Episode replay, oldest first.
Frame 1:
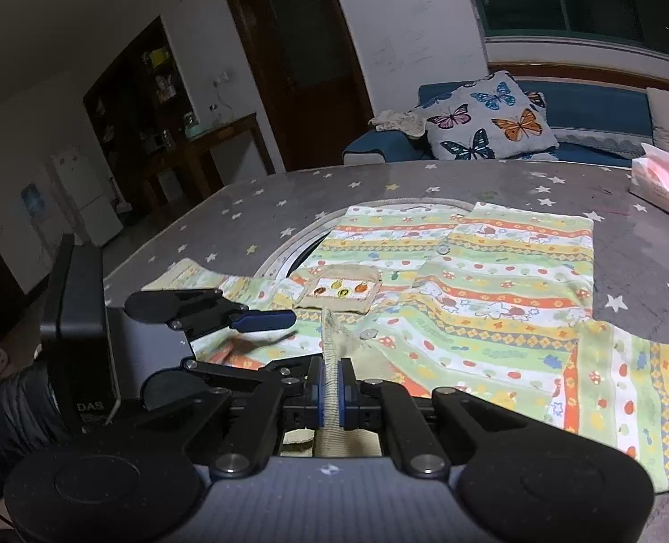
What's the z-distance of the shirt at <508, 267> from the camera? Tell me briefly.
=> The shirt at <508, 267> sits about 29.2cm away.
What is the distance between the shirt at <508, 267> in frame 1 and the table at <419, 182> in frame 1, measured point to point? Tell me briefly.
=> Approximately 27.4cm.
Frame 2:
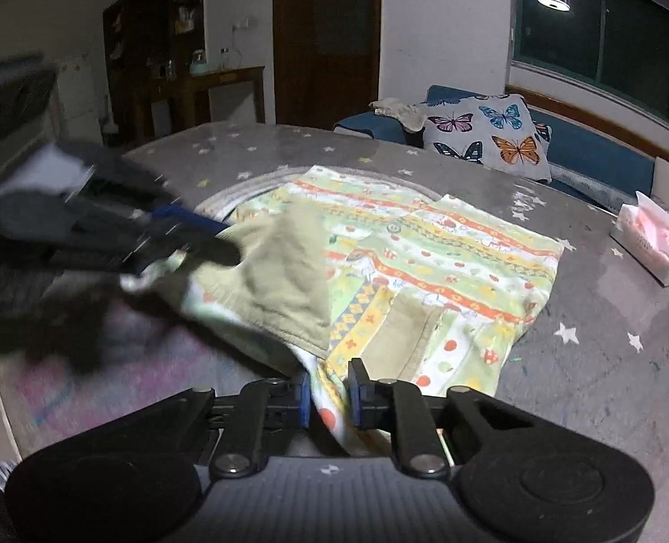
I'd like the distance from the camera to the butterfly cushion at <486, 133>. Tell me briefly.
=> The depth is 130.7cm.
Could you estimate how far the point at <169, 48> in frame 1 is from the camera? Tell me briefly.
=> The depth is 227.0cm.
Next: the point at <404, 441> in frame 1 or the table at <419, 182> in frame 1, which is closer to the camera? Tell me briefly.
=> The point at <404, 441> in frame 1 is nearer.
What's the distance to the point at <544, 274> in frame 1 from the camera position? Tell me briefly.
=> Looks like 26.5cm.
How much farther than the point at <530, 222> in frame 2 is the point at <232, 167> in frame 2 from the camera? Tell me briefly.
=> Looks like 11.8cm.
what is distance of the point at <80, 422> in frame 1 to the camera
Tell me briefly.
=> Roughly 12.4cm from the viewpoint.
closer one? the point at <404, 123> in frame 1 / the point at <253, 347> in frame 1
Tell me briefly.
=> The point at <253, 347> in frame 1, it seems.
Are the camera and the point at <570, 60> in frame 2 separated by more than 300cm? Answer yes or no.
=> no
